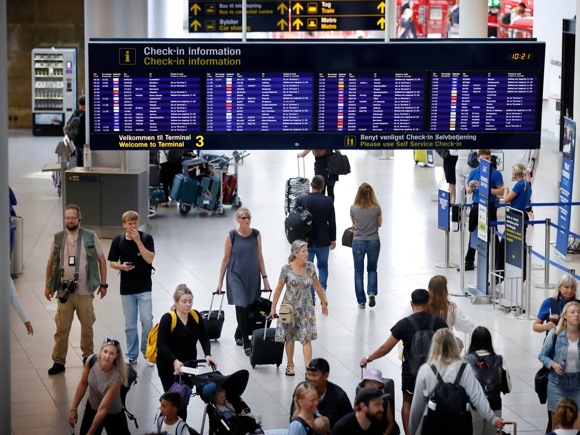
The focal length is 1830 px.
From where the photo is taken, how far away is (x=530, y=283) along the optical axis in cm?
2592

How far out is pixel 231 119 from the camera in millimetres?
17922

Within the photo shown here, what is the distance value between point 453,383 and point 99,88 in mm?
6010

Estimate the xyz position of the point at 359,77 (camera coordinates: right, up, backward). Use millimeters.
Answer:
(684, 1368, -17891)

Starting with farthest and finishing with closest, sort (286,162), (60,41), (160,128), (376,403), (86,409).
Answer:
(60,41) > (286,162) > (160,128) > (86,409) > (376,403)

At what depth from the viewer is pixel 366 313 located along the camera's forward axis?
926 inches

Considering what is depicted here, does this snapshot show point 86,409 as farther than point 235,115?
No

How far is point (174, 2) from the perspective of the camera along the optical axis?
78497 millimetres

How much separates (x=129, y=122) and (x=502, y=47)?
3.71m

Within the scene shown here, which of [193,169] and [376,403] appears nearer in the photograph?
[376,403]

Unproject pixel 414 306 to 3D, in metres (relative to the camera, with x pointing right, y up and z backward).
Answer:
(1.04, -0.75, -15.31)

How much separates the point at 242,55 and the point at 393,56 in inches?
57.9

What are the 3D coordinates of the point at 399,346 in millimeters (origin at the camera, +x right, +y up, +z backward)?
(991, -1163, -16516)

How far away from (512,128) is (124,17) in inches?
559

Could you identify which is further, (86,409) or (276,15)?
(276,15)

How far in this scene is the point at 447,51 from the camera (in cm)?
1788

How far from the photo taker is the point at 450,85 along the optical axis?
18.1m

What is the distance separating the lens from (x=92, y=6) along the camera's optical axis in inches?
1224

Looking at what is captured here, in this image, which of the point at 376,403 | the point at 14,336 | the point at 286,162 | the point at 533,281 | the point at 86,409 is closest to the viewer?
the point at 376,403

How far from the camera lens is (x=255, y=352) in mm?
19047

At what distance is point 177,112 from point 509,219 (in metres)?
7.33

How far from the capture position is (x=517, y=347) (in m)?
20.8

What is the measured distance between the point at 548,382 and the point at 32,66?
49.0 m
